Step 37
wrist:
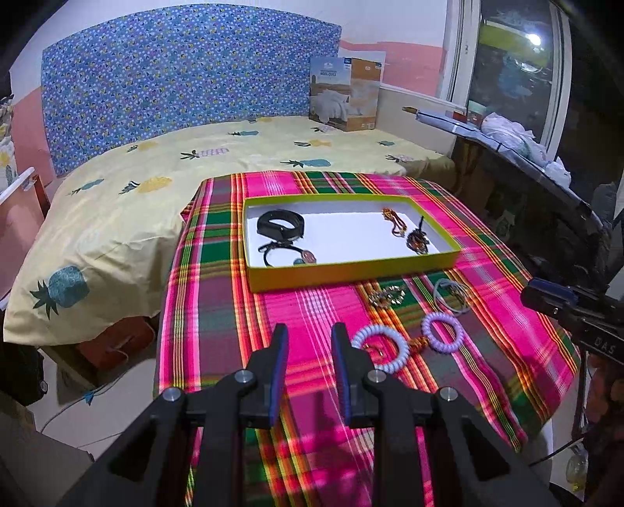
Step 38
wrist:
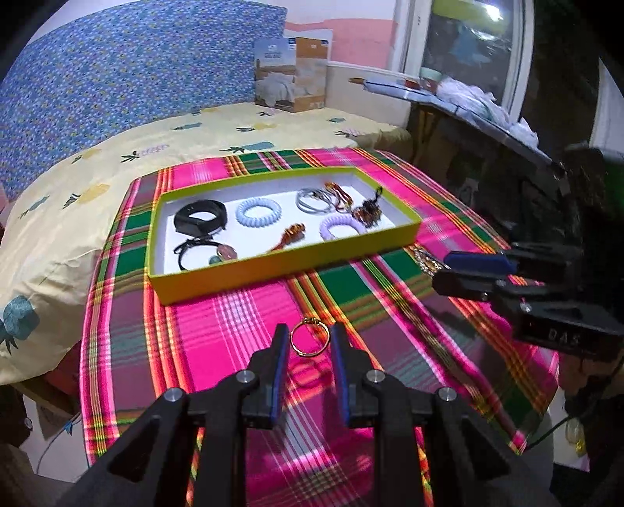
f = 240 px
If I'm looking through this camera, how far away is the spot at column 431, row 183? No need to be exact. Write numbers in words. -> Four hundred thirty-one millimetres.
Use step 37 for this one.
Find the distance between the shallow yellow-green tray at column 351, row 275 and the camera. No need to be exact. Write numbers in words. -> Two hundred fifty-four millimetres.
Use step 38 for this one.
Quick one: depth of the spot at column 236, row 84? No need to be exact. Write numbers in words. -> One thousand one hundred eighty-five millimetres.
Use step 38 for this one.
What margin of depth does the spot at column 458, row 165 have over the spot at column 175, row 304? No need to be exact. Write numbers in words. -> Nine hundred forty-six millimetres.
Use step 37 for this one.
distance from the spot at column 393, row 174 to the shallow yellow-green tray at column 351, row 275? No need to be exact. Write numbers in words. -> Seven hundred forty-one millimetres.
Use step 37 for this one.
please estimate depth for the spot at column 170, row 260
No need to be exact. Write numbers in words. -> Four hundred fifty-nine millimetres.
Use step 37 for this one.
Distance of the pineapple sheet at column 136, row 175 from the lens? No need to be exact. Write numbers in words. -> Six hundred thirty-six millimetres.
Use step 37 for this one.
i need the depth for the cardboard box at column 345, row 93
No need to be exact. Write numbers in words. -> One thousand one hundred seventy-four millimetres.
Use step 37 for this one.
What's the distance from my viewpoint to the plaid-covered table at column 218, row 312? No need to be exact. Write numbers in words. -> Two hundred sixteen millimetres.
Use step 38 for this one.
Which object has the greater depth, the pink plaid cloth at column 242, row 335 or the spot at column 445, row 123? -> The spot at column 445, row 123.
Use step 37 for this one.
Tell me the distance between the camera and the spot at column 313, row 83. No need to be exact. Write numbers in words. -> One thousand three hundred two millimetres.
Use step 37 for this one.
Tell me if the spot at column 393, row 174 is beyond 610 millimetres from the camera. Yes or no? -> Yes.
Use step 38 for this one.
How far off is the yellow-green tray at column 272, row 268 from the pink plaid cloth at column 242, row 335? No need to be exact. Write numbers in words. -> Sixty-one millimetres.
